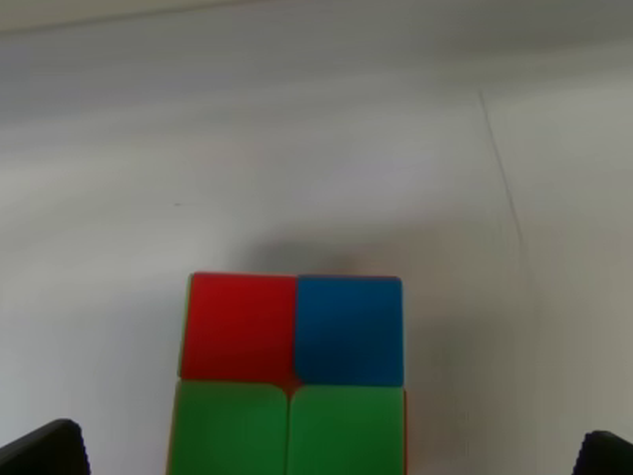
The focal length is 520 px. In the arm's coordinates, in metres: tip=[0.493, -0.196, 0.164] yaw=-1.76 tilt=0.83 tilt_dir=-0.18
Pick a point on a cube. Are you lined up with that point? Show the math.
Cube: at (261, 426)
Where the gripper would land, going straight down: (332, 438)
Error right in the picture: about -0.016 m
Error up in the picture: about 0.002 m
Picture right, in the arm's axes = (cos(yaw), sin(yaw)) = (cos(-1.76), sin(-1.76)) = (-0.188, -0.982)
Picture up, in the arm's axes = (-sin(yaw), cos(yaw)) = (0.982, -0.188)
Move = error right * picture right + error up * picture up = -0.016 * (-0.188, -0.982) + 0.002 * (0.982, -0.188) = (0.005, 0.015) m
Target = tip + move = (0.493, -0.196) + (0.005, 0.015) = (0.498, -0.181) m
Distance to move = sqrt(0.005^2 + 0.015^2) = 0.016 m
Lined up (within 0.02 m)? 0.016 < 0.02, so yes
